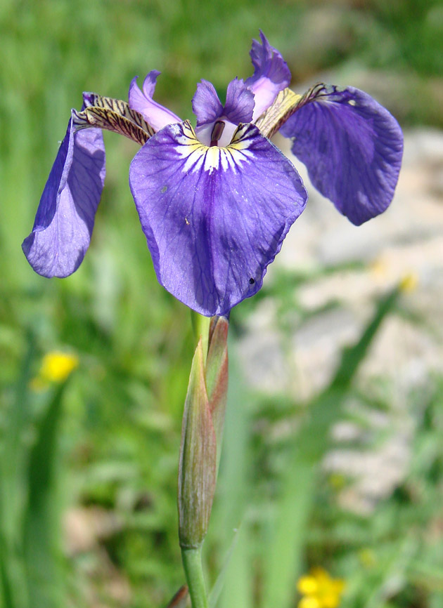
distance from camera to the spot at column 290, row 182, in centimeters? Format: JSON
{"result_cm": 20.4}
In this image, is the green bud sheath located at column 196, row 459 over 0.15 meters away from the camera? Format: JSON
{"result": true}
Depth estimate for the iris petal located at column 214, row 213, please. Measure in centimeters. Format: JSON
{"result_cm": 20.2}
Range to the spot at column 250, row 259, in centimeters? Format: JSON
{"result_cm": 20.0}
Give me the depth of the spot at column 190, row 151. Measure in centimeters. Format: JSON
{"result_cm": 21.3}
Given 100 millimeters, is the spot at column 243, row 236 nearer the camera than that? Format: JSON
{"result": false}
